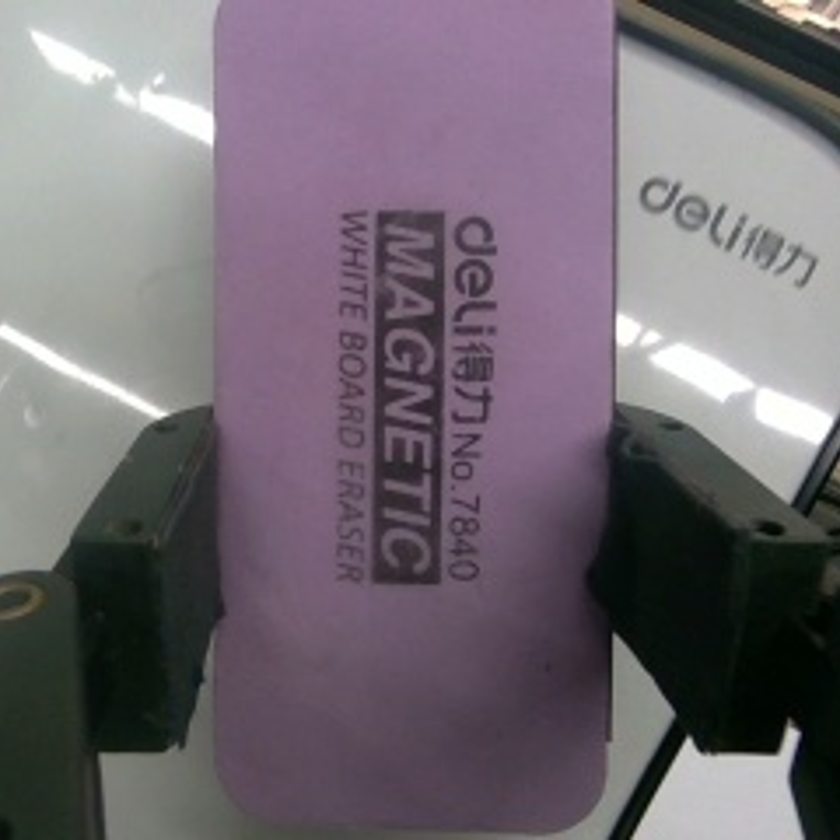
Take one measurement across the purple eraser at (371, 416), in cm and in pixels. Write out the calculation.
Actual size ≈ 4.9 cm
Endpoints: (218, 416), (610, 416)
Size in pixels = 610 - 218 = 392 px
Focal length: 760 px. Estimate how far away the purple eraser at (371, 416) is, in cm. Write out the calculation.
Distance = focal length · actual size / size in pixels = 760 · 4.9 / 392 = 9.5 cm
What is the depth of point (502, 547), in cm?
9.5
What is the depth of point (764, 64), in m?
1.081
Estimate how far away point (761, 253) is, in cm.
11.7
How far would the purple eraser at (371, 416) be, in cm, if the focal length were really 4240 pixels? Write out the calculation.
Distance = focal length · actual size / size in pixels = 4240 · 4.9 / 392 = 53.0 cm
